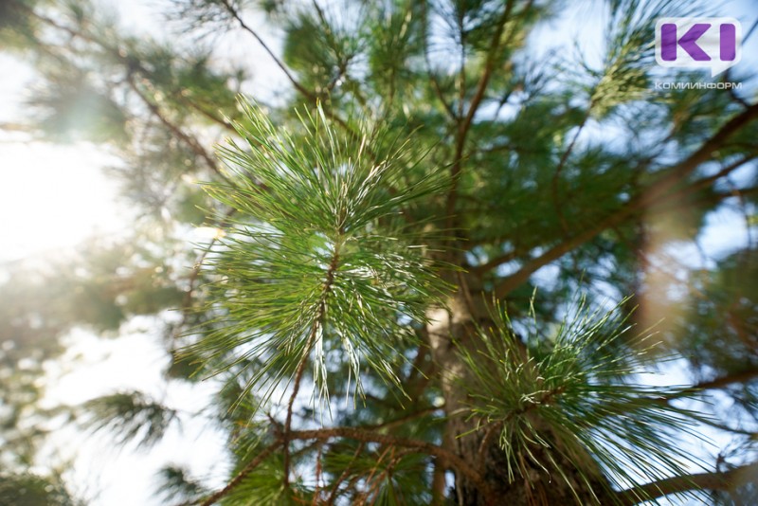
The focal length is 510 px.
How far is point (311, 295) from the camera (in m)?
0.41
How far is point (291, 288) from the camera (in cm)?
41.1
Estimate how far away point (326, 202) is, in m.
0.39
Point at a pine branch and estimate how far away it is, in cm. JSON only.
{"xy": [306, 353], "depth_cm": 39.6}
